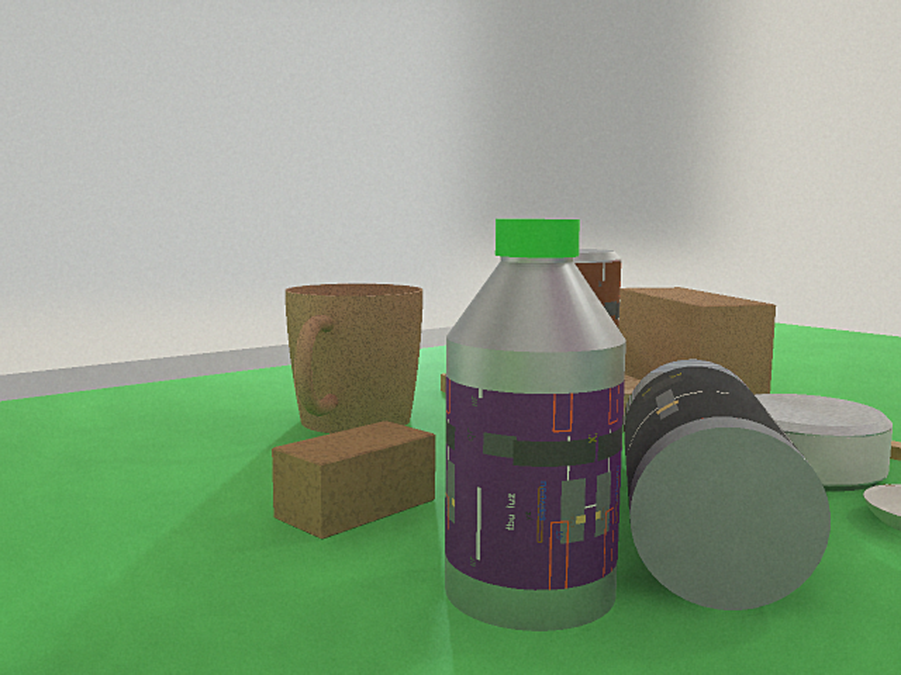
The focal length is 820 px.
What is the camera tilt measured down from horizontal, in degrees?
9°

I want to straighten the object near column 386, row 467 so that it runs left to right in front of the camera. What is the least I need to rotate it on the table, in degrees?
46°

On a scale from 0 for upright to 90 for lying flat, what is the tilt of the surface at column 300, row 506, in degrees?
0°

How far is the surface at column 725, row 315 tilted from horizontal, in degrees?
90°

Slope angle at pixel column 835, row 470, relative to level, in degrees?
90°

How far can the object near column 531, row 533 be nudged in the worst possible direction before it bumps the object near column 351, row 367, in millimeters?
175 mm

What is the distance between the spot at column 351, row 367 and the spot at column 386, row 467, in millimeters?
145 mm

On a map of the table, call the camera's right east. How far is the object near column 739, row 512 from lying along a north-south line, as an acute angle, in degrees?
11°

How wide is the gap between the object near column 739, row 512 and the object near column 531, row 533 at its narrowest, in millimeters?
4 mm

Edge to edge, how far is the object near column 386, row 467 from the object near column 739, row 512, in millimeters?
92 mm

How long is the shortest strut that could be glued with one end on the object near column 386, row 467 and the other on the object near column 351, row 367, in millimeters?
73 mm

